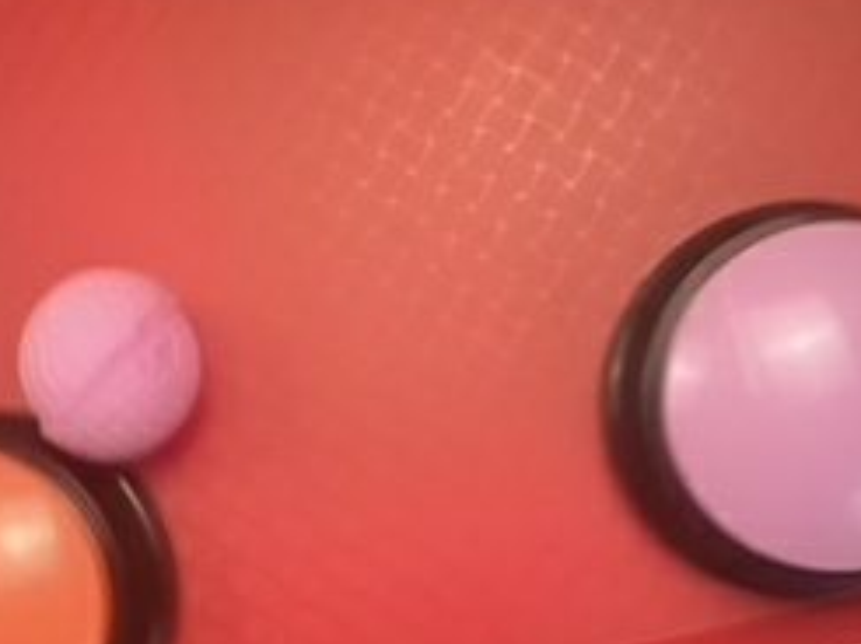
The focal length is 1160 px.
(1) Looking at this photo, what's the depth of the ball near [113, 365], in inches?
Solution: roughly 9.2 in
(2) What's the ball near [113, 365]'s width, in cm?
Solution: roughly 3.7 cm
